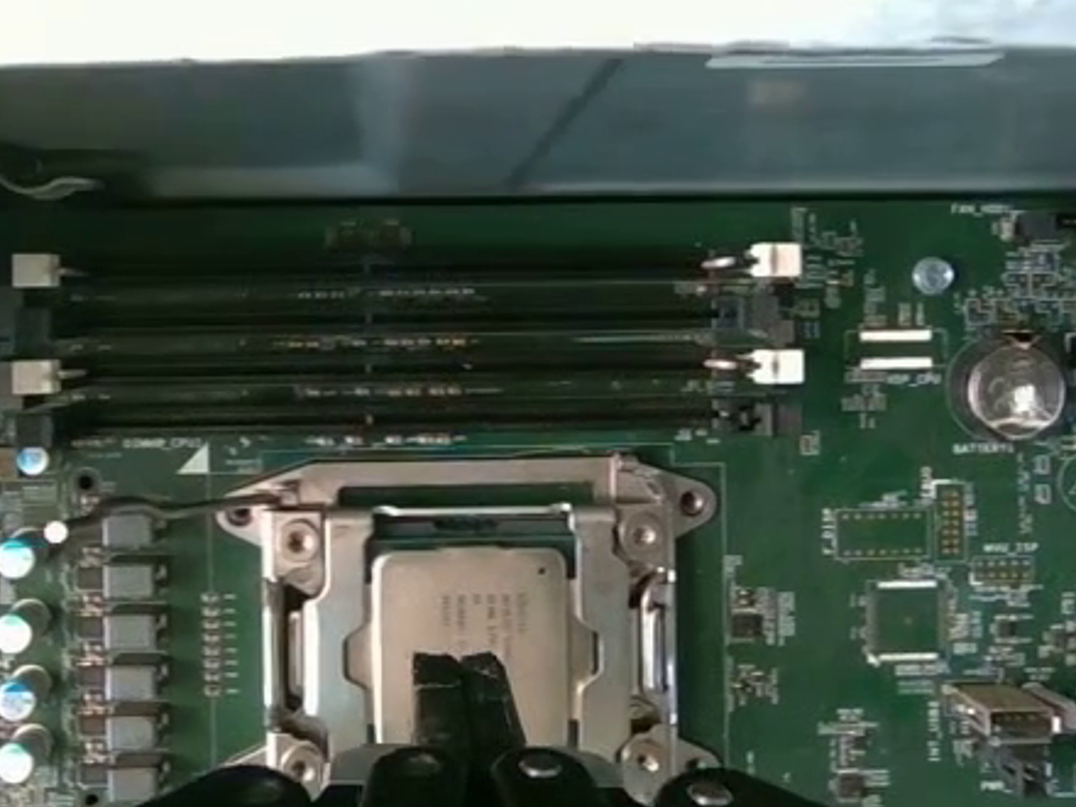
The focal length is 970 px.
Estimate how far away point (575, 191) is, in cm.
20.0
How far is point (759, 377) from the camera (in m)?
0.186
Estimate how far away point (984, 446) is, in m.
0.203
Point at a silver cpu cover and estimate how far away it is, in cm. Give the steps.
Pixel: (380, 575)
Opposite edges: (264, 623), (672, 627)
Size in the image = √((672 - 264)² + (627 - 623)²) = 408 px
Actual size ≈ 8.2 cm
Depth = focal length × actual size / size in the image = 970 × 8.2 / 408 = 19.5 cm
